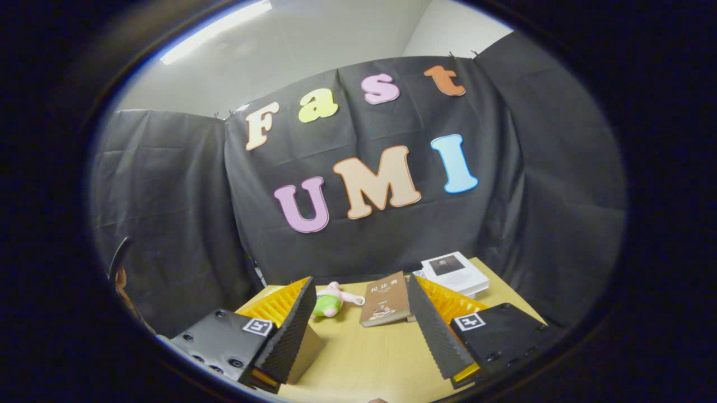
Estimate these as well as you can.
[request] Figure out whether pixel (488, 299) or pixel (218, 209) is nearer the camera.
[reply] That's pixel (488, 299).
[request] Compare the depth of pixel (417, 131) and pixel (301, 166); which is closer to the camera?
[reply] Pixel (417, 131) is nearer.
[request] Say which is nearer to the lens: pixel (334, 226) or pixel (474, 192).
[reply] Pixel (474, 192) is nearer the lens.
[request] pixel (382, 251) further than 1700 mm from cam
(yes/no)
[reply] No
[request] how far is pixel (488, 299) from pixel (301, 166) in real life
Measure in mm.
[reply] approx 1095 mm
